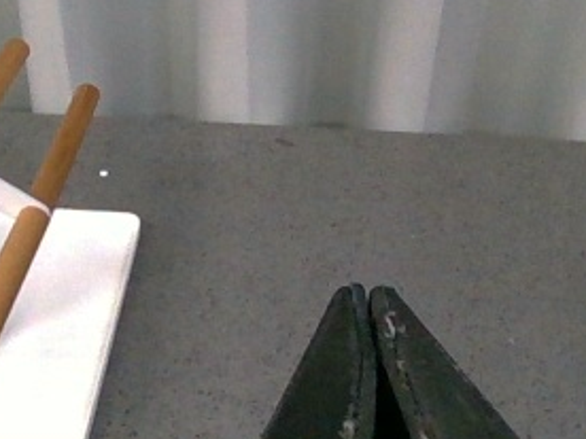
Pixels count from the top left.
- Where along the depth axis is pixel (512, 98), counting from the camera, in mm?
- roughly 678 millimetres
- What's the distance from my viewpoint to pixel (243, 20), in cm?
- roughly 61.1 centimetres
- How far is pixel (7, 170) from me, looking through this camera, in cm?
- roughly 61.2 centimetres
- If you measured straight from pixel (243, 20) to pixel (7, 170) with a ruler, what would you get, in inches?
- roughly 8.0 inches
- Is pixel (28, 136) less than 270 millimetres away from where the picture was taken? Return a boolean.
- false
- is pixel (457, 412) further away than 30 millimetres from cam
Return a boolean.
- true
